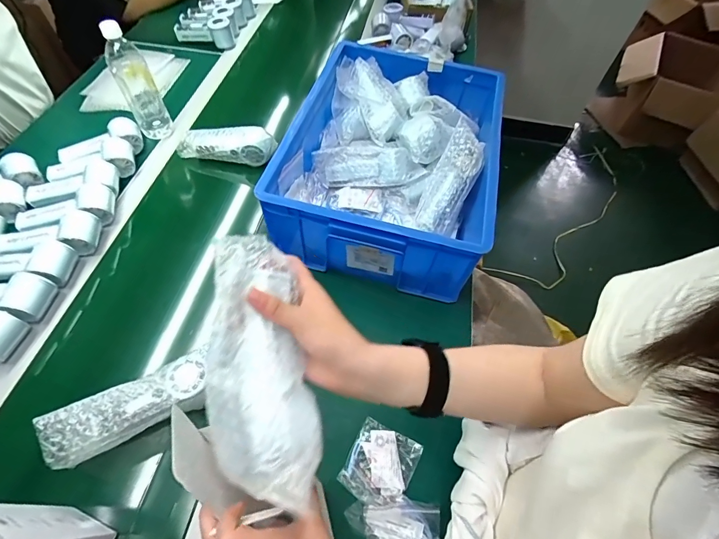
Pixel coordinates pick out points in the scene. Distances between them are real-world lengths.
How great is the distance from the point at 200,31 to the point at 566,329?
1.481 meters

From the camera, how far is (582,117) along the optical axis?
6.561ft

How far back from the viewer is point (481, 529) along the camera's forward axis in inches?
13.88

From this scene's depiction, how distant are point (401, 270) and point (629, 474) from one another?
433mm

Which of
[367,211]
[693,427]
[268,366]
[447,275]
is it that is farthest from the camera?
[367,211]

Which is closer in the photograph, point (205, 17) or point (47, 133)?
point (47, 133)

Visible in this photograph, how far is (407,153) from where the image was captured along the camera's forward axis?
680 millimetres

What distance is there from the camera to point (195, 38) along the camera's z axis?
3.343 feet

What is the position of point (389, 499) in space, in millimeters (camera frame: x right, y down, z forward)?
(38, 290, 482)

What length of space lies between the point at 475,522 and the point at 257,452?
0.238 metres

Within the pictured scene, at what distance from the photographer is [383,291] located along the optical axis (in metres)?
0.715

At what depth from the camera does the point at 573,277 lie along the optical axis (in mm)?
1572

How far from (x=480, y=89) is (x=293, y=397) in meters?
0.731

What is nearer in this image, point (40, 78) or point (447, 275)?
point (447, 275)

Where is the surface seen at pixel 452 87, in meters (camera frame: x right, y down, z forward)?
(0.192, -0.376, 0.788)

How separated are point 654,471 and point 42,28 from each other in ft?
6.741

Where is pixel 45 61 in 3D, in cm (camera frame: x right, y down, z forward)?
(-121.4, -80.2, 147.6)

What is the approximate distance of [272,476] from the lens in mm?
253

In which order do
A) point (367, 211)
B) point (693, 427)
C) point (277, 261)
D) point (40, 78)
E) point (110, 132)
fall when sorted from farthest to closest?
point (40, 78) > point (110, 132) > point (367, 211) > point (277, 261) > point (693, 427)

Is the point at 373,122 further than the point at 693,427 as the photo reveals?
Yes

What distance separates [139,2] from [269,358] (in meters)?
1.266

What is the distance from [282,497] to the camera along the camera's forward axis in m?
0.251

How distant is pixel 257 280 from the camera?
30.9 centimetres
